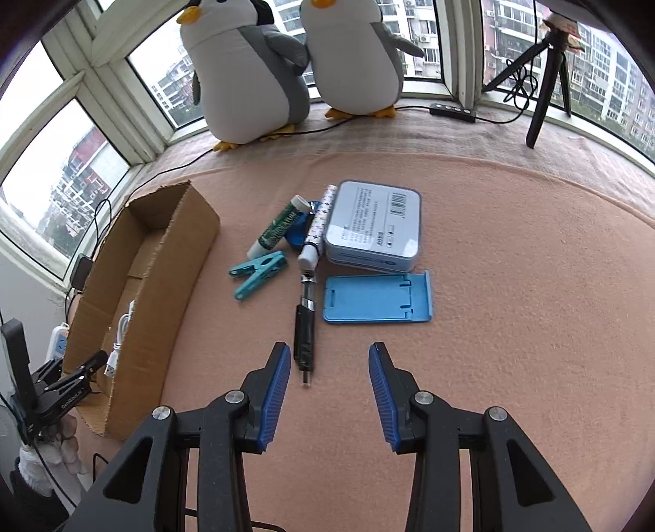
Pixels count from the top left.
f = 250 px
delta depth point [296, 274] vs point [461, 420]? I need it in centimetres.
14.5

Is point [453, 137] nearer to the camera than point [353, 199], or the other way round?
point [353, 199]

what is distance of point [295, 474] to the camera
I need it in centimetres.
13.9

